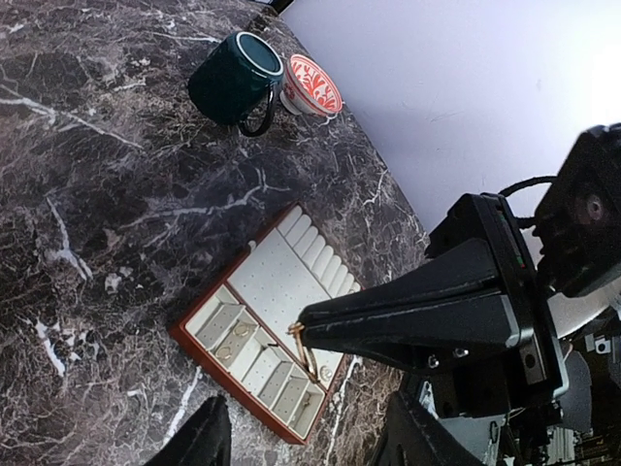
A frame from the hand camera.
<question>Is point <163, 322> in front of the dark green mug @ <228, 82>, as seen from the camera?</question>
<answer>Yes</answer>
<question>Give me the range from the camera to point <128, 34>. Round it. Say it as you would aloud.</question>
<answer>Twelve inches</answer>
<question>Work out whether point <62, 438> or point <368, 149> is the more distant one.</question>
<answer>Point <368, 149></answer>
